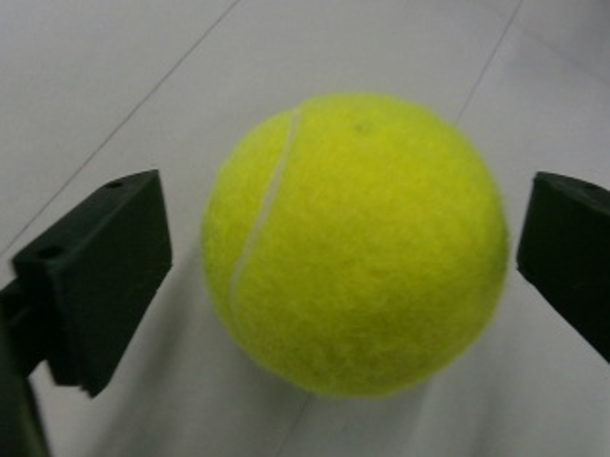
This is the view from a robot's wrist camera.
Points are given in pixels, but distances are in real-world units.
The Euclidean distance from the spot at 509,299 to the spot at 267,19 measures 13.2 cm.
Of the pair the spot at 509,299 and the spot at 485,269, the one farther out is the spot at 509,299.
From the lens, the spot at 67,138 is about 12.7 cm away.
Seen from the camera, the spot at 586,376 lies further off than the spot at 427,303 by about 6.6 cm.
